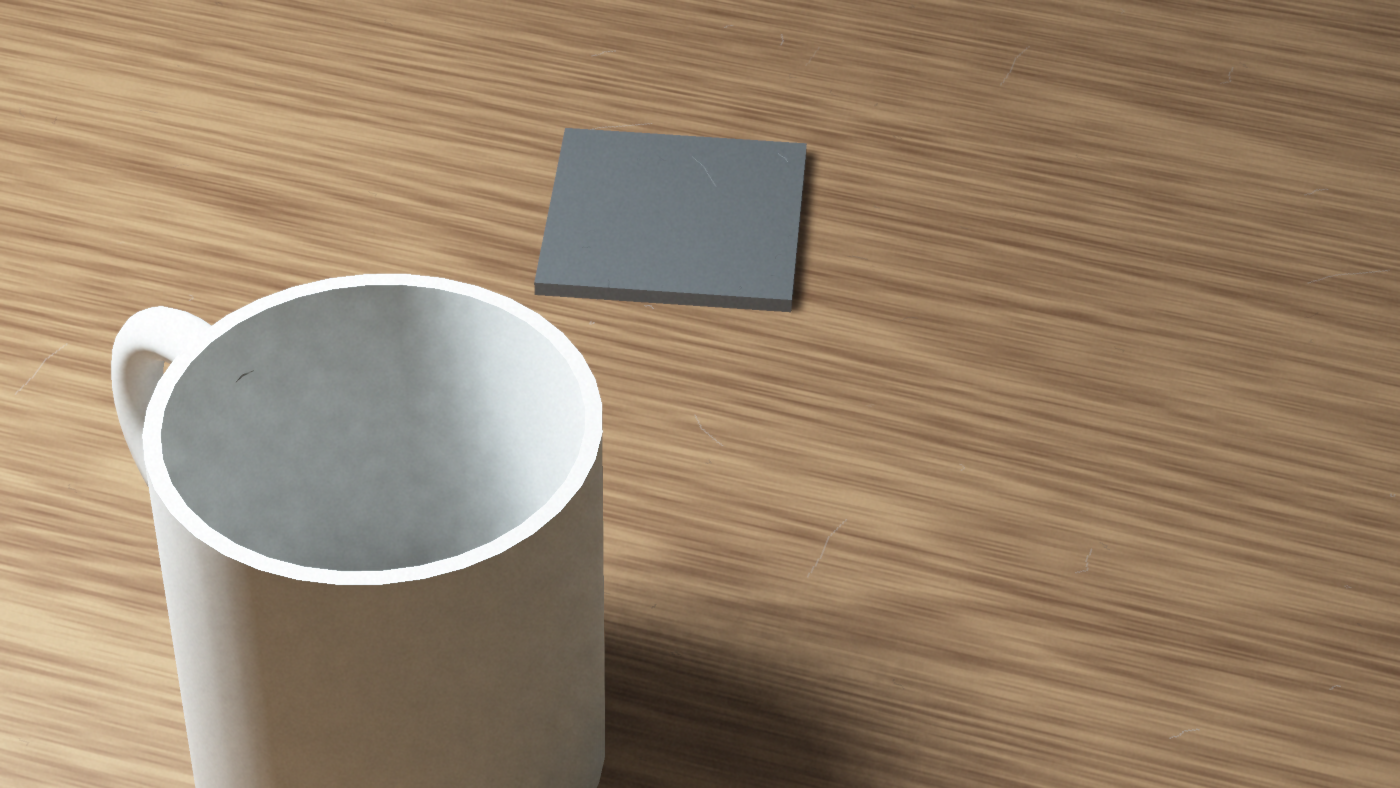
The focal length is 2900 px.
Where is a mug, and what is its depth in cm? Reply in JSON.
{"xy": [376, 481], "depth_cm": 55.6}
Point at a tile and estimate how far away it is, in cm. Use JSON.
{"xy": [673, 220], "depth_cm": 66.6}
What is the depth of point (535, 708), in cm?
50.5
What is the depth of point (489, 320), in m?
0.52
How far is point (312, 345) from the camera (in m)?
0.53
